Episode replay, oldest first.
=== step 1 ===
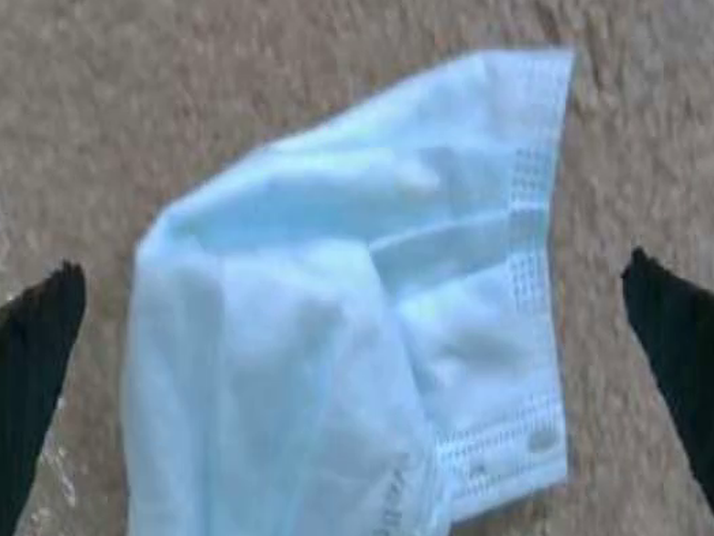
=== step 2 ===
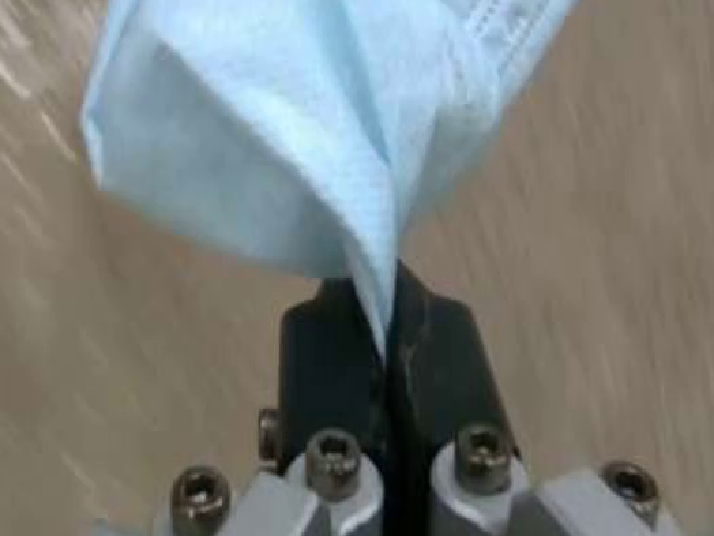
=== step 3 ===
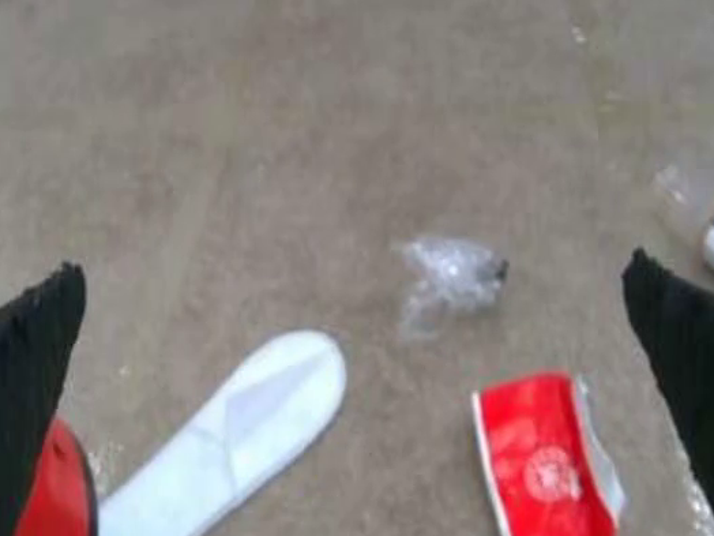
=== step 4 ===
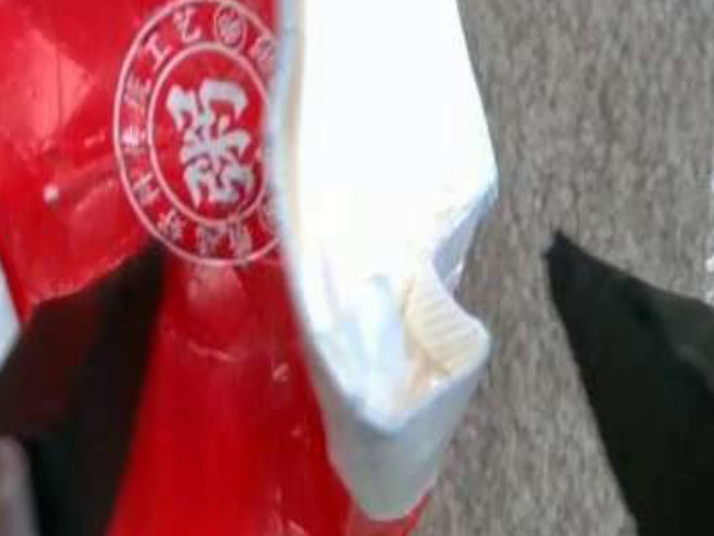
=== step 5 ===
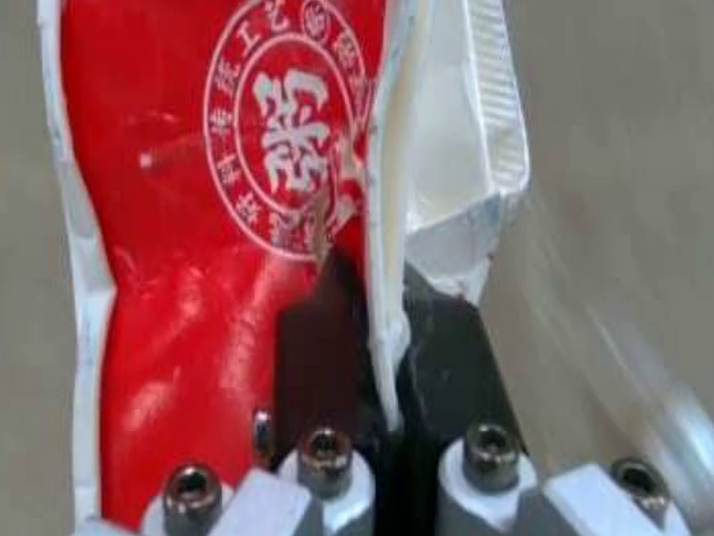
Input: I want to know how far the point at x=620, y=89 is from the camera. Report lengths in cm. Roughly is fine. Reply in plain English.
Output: Depth: 68 centimetres.
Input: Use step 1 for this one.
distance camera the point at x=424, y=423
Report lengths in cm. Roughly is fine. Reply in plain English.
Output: Depth: 15 centimetres.
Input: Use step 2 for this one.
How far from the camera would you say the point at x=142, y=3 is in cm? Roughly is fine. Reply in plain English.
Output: 11 centimetres from the camera.
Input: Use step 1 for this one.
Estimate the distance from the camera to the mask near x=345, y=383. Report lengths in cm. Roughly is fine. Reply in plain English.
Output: 14 centimetres.
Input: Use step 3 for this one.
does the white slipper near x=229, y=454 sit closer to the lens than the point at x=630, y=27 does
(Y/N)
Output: Y
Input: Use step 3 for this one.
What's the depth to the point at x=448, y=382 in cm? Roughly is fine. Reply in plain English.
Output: Estimated at 66 centimetres.
